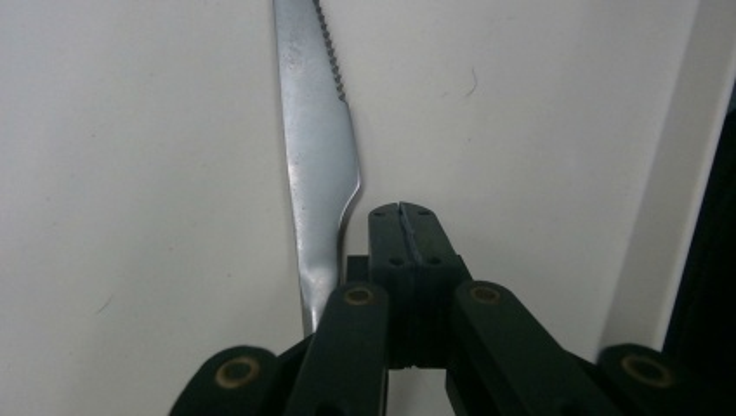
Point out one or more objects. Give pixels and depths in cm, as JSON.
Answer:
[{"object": "knife", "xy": [316, 163], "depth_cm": 11.6}]

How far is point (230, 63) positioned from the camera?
0.12 metres

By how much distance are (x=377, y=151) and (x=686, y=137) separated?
96 millimetres

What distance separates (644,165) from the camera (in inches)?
4.75

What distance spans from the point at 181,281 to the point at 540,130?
0.12m

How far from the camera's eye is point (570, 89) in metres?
0.12

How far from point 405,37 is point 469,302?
0.09 meters

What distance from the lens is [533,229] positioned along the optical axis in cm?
11.6

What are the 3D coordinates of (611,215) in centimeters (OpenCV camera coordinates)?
(7.7, 0.2, 11.8)

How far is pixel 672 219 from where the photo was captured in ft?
0.36

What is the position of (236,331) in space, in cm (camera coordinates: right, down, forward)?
(-3.8, 3.6, 10.8)

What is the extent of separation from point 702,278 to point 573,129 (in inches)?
2.38

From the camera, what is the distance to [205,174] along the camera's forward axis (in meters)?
0.11

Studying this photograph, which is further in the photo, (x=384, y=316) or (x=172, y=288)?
(x=172, y=288)

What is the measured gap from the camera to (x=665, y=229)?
0.11 metres

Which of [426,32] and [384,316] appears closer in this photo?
[384,316]

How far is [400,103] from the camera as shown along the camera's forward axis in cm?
12.0
